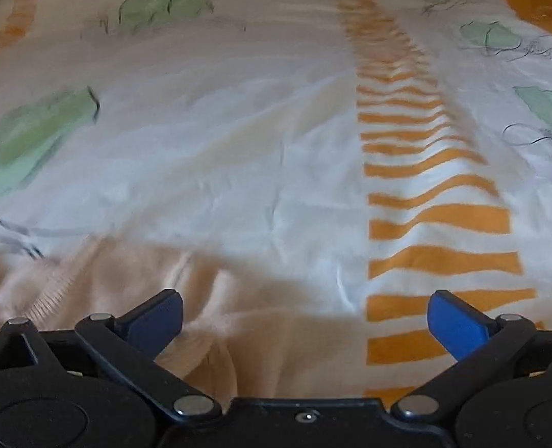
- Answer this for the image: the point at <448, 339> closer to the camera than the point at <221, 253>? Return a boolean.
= true
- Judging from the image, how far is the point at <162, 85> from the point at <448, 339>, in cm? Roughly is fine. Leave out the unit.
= 38
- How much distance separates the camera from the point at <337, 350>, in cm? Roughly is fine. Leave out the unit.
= 16
